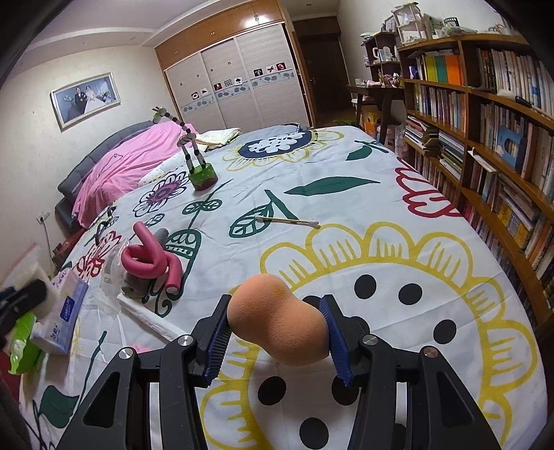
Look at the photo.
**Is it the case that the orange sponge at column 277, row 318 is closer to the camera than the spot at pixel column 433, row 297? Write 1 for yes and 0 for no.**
1

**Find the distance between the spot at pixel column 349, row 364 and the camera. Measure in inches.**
Approximately 2.6in

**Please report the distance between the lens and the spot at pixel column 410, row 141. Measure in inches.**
Approximately 47.1in

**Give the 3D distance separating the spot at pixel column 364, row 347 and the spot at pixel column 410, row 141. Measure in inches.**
Approximately 65.0in

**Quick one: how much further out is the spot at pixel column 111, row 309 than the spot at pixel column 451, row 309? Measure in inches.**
Approximately 3.2in

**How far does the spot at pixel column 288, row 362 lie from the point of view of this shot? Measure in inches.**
Approximately 3.5in

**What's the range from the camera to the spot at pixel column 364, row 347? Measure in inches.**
Approximately 2.7in

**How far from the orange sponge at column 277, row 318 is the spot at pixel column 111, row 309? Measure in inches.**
Approximately 8.8in

